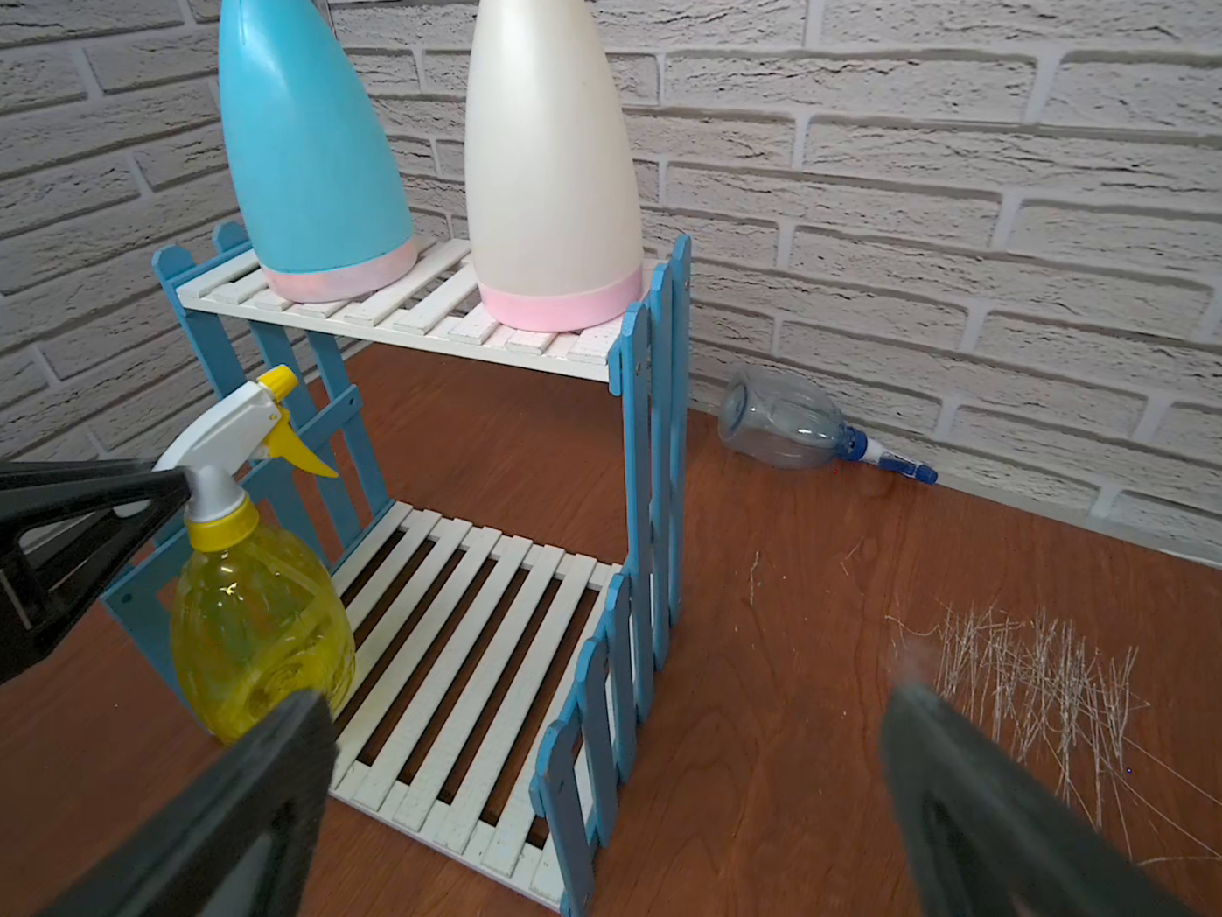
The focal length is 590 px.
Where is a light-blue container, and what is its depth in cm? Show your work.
Location: (318, 185)
Edge pixels: (221, 95), (348, 60)
Apparent span = √((348 - 221)² + (95 - 60)²) = 132 px
Actual span ≈ 6.1 cm
Distance from the camera = focal length × actual span / apparent span = 590 × 6.1 / 132 = 27.3 cm
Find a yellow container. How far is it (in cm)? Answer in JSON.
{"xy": [260, 630], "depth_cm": 31.9}
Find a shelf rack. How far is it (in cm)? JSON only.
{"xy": [423, 313], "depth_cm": 30.9}
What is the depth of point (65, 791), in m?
0.40
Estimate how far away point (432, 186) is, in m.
0.80
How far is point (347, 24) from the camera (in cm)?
74.3
